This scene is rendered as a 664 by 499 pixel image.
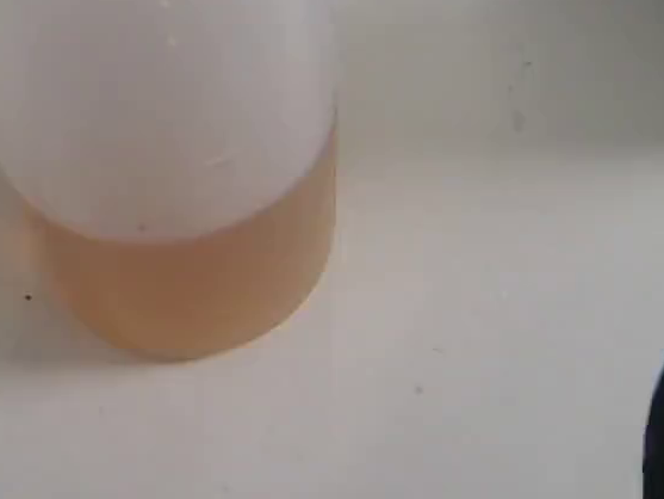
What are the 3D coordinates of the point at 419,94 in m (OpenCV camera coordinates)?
(0.023, -0.041, 0.285)

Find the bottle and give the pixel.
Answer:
(147, 35)

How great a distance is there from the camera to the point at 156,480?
22.8cm

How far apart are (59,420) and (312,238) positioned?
69 mm

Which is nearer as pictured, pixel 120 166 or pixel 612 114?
pixel 120 166

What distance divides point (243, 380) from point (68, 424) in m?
0.040

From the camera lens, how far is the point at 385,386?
9.56 inches

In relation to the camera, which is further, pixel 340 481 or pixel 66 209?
pixel 340 481

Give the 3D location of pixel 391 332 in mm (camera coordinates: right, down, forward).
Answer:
(13, 19, 250)

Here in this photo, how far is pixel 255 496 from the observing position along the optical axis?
0.228m

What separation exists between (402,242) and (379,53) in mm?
60

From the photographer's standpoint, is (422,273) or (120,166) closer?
(120,166)

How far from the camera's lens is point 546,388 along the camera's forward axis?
246 millimetres

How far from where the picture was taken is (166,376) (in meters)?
0.240

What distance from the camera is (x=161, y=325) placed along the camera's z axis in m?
0.221

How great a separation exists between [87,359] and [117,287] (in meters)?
0.039

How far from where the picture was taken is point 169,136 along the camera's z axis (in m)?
0.167

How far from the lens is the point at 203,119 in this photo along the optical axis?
167 mm
